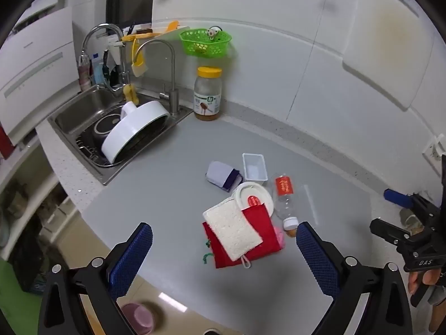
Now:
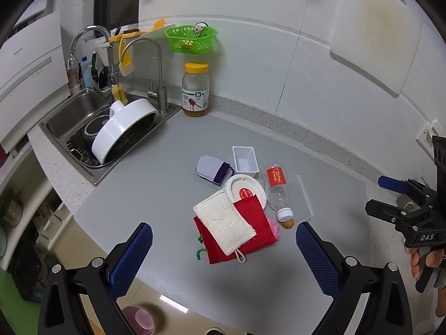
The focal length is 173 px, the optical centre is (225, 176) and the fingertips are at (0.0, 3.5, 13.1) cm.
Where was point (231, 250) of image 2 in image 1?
[237, 256]
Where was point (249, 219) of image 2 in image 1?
[256, 227]
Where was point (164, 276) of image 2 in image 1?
[170, 277]
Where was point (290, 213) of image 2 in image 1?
[296, 222]
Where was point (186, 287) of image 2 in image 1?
[190, 289]
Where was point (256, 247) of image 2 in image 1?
[261, 254]
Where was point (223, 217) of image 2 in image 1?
[232, 224]
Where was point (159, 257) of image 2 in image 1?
[166, 259]
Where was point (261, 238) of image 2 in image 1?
[266, 245]
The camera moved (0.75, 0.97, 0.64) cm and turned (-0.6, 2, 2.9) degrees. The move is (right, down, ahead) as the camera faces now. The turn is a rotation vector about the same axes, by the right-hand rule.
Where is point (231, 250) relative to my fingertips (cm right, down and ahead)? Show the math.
Match in image 1: (237, 256)
Lens distortion: small
Corrected for the turn = (237, 256) rotated by (0.6, -2, -2.9) degrees = (235, 253)
Disparity in x = 235 - 231 = 4 px, too small to triangulate
Depth: about 27.1 cm
Right of the camera: about 1.0 cm
Down from the camera: about 12.2 cm
Offset = (right, down, depth) - fingertips = (1.0, 12.2, 27.1) - (0.0, 3.5, 13.1) = (1.0, 8.7, 14.0) cm
Between the fingers? no
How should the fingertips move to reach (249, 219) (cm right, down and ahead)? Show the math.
Match in image 1: (256, 227)
Lens distortion: small
Corrected for the turn = (256, 227) rotated by (0.6, -2, -2.9) degrees = (252, 223)
Disparity in y = 223 - 219 = 4 px, too small to triangulate
Depth: about 29.5 cm
Right of the camera: about 4.3 cm
Down from the camera: about 7.5 cm
Offset = (right, down, depth) - fingertips = (4.3, 7.5, 29.5) - (0.0, 3.5, 13.1) = (4.3, 4.0, 16.4) cm
Between the fingers? no
